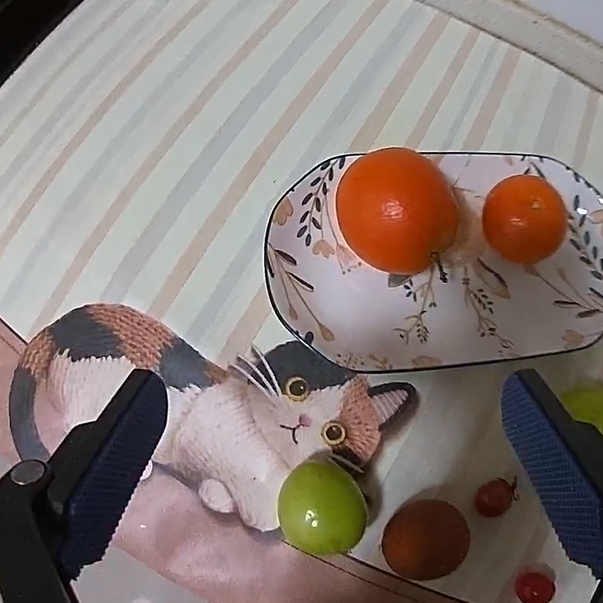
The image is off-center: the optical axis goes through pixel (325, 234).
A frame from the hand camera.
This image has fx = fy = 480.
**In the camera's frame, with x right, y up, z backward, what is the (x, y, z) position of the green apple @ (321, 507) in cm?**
(-0.6, -15.2, -24.1)

